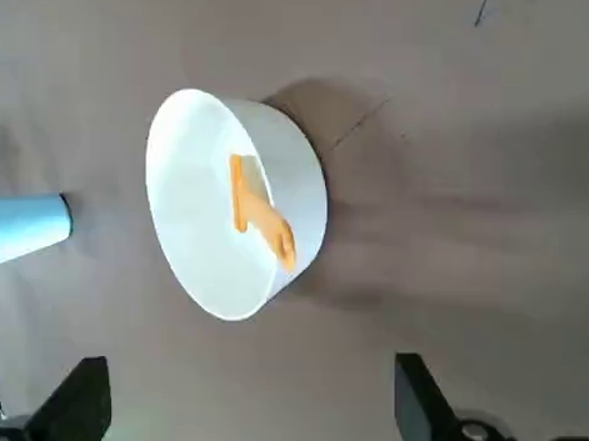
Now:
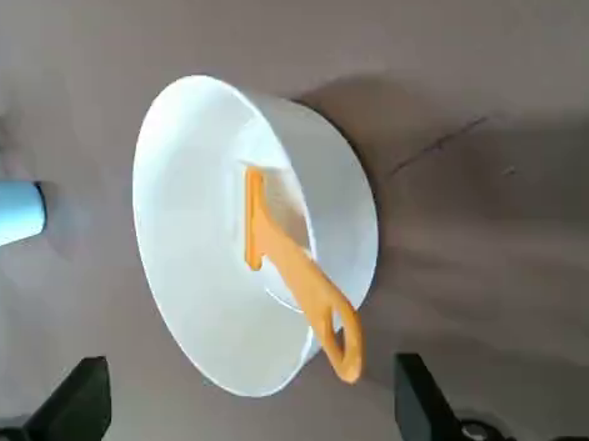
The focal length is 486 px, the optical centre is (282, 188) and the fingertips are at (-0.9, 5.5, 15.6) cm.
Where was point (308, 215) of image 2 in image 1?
[266, 179]
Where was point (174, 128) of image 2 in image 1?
[174, 131]
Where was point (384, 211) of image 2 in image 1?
[329, 180]
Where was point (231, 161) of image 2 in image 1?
[220, 154]
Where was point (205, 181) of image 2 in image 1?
[202, 171]
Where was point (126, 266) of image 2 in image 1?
[145, 256]
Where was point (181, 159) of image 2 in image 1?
[182, 155]
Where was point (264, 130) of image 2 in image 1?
[241, 126]
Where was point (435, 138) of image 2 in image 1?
[358, 118]
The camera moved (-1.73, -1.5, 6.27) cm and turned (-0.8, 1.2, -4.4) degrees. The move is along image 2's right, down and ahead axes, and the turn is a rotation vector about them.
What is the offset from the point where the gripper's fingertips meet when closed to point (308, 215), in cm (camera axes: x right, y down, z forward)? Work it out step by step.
Match in image 1: (266, 179)
Lens distortion: small
Corrected for the turn = (266, 179) rotated by (0.8, -1.2, 4.4) degrees = (257, 171)
Disparity in x = 257 - 308 = -51 px
Pixels from centre = 257 - 282 = -25 px
Depth = (focal length × move right - pixels from centre × move ahead) / disparity = (486 × (-1.73) - (-25) × 6.27) / (-51) = (-840.78 - (-156.75)) / (-51) = -684.03 / (-51) = 13.4 cm
Right of the camera = (x - centre x) × depth / focal length = (308 - 282) × 13.4 / 486 = 0.7 cm
Down from the camera = (y - centre y) × depth / focal length = (215 - 188) × 13.4 / 486 = 0.7 cm
From the fingertips = (right, down, depth) - fingertips = (0.7, 0.7, 13.4) - (-0.9, 5.5, 15.6) = (1.6, -4.8, -2.2) cm
Between the fingers? no
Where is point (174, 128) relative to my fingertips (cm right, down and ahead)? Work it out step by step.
Match in image 1: (174, 131)
Lens distortion: small
Corrected for the turn = (174, 131) rotated by (0.8, -1.2, 4.4) degrees = (168, 115)
Disparity in y = 115 - 128 = -13 px
Pixels from centre = 115 - 188 = -73 px
Depth = (focal length × move down - pixels from centre × move ahead) / disparity = (486 × (-1.5) - (-73) × 6.27) / (-13) = (-729 - (-457.71)) / (-13) = -271.29 / (-13) = 20.9 cm
Right of the camera = (x - centre x) × depth / focal length = (174 - 282) × 20.9 / 486 = -4.6 cm
Down from the camera = (y - centre y) × depth / focal length = (128 - 188) × 20.9 / 486 = -2.6 cm
From the fingertips = (right, down, depth) - fingertips = (-4.6, -2.6, 20.9) - (-0.9, 5.5, 15.6) = (-3.7, -8.1, 5.3) cm
Between the fingers? no
